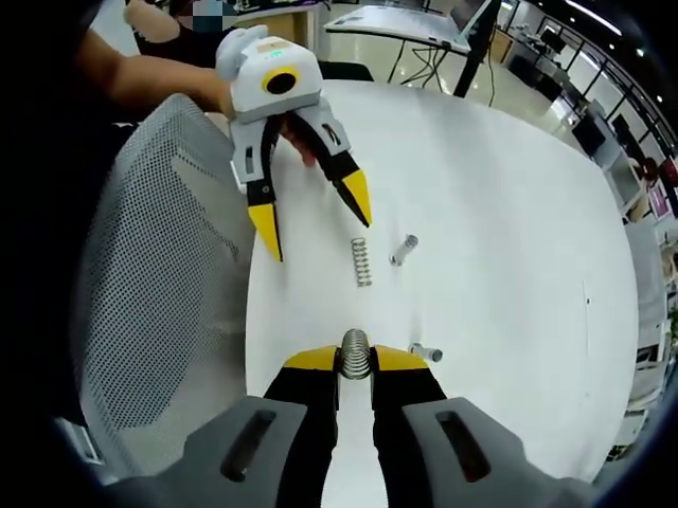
closer one (pixel (418, 319), the spring located at (357, 352)): the spring located at (357, 352)
shallower of pixel (186, 222) and pixel (322, 228): pixel (186, 222)
estimated depth of pixel (202, 258): 21.8 centimeters
camera range to pixel (382, 280): 23.7 centimeters
distance camera to pixel (213, 201): 23.0 centimeters
pixel (384, 295) to the spring located at (357, 352) dist: 12.2 centimeters
depth reading for pixel (384, 295): 23.1 centimeters
